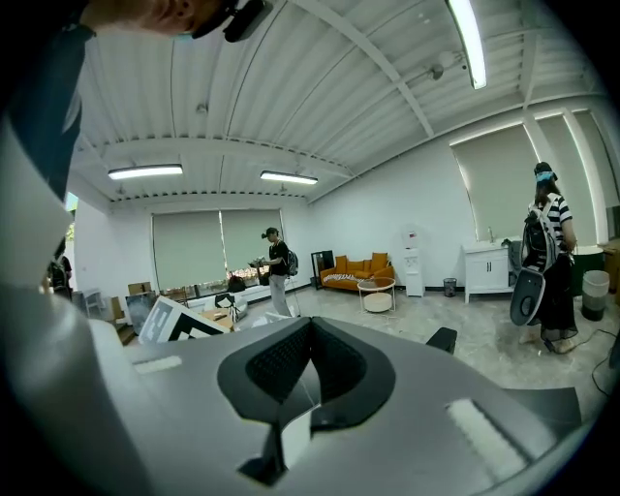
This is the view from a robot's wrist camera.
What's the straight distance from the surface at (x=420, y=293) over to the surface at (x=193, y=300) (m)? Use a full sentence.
The surface at (x=193, y=300) lies at a distance from the surface at (x=420, y=293) of about 4.38 meters.
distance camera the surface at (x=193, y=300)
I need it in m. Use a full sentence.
Relative to the camera, the surface at (x=193, y=300) sits at a depth of 2.48 meters.
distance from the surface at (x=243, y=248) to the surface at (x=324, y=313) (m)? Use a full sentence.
Between the surface at (x=243, y=248) and the surface at (x=324, y=313), the distance is 2.49 meters.
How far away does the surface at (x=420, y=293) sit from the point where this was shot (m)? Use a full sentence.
The surface at (x=420, y=293) sits 2.05 meters from the camera.
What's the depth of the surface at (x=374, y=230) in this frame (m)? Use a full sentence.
The camera sees the surface at (x=374, y=230) at a depth of 2.95 meters.
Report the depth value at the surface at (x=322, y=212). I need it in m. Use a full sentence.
Measured from the camera, the surface at (x=322, y=212) is 4.14 meters away.
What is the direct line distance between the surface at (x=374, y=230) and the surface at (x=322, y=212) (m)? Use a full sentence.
Between the surface at (x=374, y=230) and the surface at (x=322, y=212), the distance is 1.70 meters.
